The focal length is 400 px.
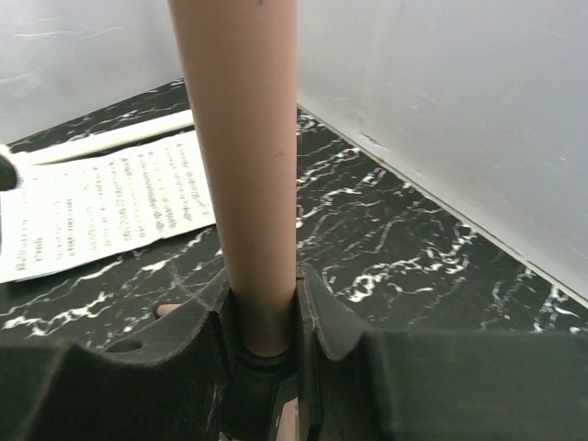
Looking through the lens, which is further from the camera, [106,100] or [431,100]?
[106,100]

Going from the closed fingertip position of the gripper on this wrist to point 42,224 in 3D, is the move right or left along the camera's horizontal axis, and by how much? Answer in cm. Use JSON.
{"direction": "left", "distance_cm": 32.7}

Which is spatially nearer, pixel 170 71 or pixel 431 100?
pixel 431 100

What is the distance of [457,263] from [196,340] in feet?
1.54

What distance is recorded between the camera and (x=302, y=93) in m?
0.72

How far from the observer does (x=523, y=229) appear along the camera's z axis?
19.74 inches

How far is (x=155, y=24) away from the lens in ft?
2.36

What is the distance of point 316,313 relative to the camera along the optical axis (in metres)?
0.09

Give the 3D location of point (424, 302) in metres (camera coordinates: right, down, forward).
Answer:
(0.148, 0.094, 0.455)

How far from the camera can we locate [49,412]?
35mm

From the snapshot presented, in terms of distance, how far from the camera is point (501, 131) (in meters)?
0.47

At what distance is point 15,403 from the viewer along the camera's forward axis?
31 millimetres

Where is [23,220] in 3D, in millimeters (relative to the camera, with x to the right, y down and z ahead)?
(-365, 0, 526)

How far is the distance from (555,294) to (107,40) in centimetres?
77.4

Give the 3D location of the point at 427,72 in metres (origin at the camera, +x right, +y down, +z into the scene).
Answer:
(0.170, -0.189, 0.510)

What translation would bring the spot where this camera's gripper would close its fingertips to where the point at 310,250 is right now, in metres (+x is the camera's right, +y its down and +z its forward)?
(0.030, 0.019, 0.355)

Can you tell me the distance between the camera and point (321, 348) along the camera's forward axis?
69mm

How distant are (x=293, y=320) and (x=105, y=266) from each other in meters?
0.43

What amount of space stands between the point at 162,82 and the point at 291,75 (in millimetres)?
790

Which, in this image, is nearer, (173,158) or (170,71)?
(173,158)

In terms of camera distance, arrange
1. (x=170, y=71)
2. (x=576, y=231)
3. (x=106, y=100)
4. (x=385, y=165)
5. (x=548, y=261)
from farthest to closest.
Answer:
(x=170, y=71) → (x=106, y=100) → (x=385, y=165) → (x=548, y=261) → (x=576, y=231)

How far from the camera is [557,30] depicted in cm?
38.3

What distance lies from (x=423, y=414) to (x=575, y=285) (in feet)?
1.79

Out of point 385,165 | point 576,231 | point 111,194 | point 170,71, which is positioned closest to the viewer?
point 576,231

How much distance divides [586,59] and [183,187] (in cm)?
49.0

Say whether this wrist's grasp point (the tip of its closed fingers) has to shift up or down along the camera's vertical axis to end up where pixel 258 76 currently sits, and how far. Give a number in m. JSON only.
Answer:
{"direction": "up", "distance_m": 0.043}

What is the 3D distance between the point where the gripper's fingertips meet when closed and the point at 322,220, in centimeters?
39.1
